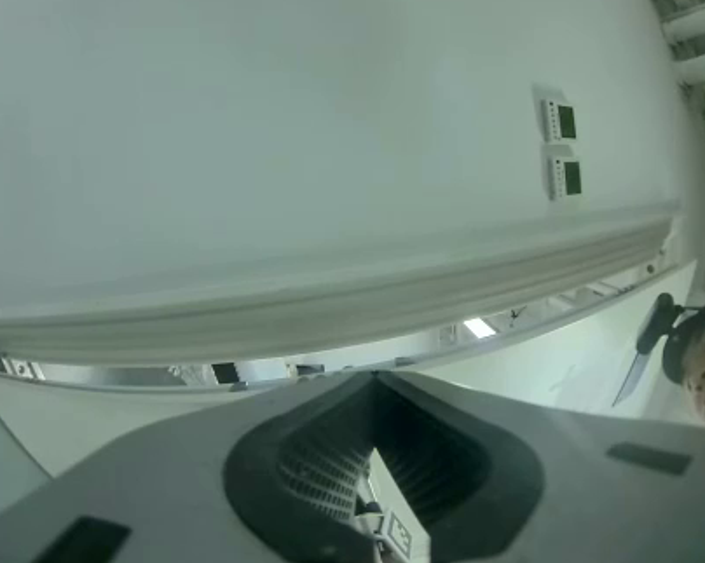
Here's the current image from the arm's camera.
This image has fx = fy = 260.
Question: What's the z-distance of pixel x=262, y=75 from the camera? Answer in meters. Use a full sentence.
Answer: Pixel x=262, y=75 appears at a camera distance of 0.309 meters.

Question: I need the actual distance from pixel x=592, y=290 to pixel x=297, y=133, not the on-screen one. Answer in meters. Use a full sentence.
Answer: The estimated distance from pixel x=297, y=133 to pixel x=592, y=290 is 0.627 meters.

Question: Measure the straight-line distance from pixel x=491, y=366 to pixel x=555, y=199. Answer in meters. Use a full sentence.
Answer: The distance from pixel x=491, y=366 to pixel x=555, y=199 is 0.341 meters.

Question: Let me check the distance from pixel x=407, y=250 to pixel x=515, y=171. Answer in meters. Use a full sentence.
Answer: Between pixel x=407, y=250 and pixel x=515, y=171, the distance is 0.246 meters.

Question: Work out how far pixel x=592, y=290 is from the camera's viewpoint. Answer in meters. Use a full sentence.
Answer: Seen from the camera, pixel x=592, y=290 lies at a depth of 0.422 meters.

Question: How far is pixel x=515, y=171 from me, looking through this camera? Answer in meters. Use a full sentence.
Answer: From the lens, pixel x=515, y=171 is about 0.388 meters away.

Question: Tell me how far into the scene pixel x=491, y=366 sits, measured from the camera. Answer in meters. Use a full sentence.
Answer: Pixel x=491, y=366 lies at roughly 0.382 meters from the camera.

